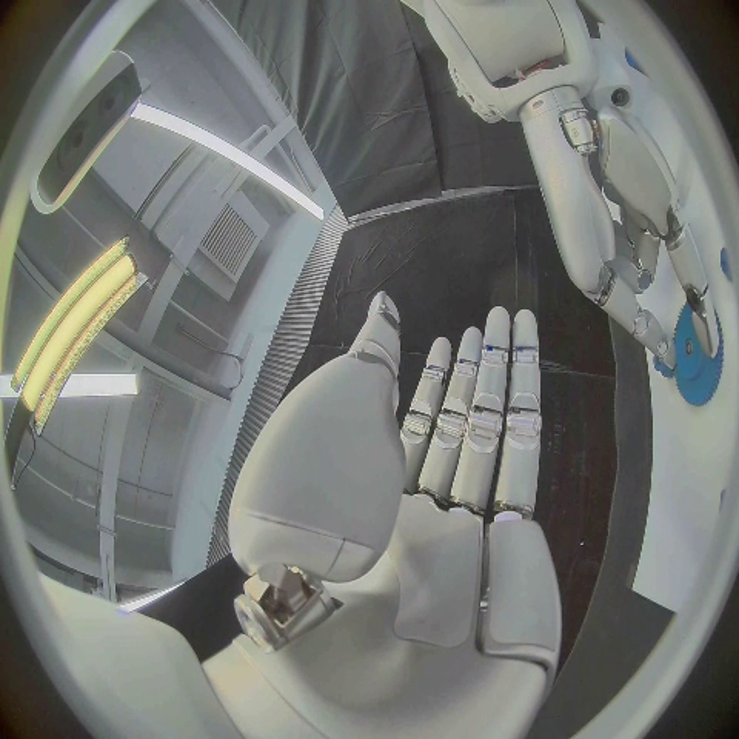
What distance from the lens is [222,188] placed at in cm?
126.4

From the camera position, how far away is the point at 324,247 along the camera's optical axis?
1.458 meters

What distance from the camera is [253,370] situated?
54.57 inches

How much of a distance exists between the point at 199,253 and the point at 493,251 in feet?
7.194

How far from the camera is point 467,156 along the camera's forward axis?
0.843 metres

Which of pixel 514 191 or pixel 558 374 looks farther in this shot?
pixel 514 191

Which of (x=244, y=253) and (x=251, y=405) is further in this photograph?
(x=244, y=253)

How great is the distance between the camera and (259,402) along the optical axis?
1.231 metres

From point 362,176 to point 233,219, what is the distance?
139.5cm

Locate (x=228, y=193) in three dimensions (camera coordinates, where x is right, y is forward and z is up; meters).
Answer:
(-1.274, 1.322, 1.274)

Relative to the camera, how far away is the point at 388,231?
1137mm

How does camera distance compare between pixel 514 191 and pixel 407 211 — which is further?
pixel 407 211

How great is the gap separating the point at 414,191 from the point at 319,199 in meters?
1.356

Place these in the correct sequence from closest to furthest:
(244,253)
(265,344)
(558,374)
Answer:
(558,374) → (265,344) → (244,253)

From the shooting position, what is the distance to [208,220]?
4.087 feet

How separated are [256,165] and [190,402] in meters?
1.711

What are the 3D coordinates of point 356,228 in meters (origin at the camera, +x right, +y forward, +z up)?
(-0.117, 1.320, 0.807)

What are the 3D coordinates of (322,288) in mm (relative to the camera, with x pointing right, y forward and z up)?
(-323, 1269, 434)

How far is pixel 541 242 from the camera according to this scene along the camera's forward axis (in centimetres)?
66.9

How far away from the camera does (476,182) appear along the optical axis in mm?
945

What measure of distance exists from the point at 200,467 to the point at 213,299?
1234 mm

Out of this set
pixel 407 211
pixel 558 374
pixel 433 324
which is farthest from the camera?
pixel 407 211

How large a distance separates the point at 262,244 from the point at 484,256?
6.953 feet
